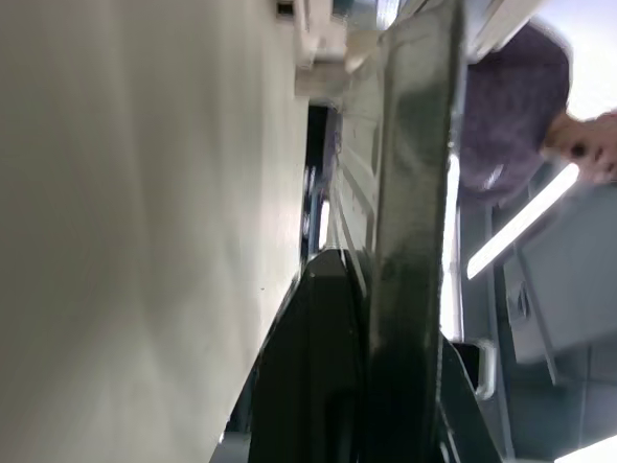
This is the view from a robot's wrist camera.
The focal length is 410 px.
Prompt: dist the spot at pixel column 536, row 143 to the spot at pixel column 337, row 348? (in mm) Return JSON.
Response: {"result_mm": 1059}

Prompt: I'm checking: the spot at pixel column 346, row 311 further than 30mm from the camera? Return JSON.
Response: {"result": true}

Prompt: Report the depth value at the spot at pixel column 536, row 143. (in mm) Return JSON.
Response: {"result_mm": 952}

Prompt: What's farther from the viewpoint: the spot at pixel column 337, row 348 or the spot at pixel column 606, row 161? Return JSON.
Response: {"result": "spot at pixel column 606, row 161"}

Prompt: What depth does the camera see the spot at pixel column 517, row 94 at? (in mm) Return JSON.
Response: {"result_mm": 913}

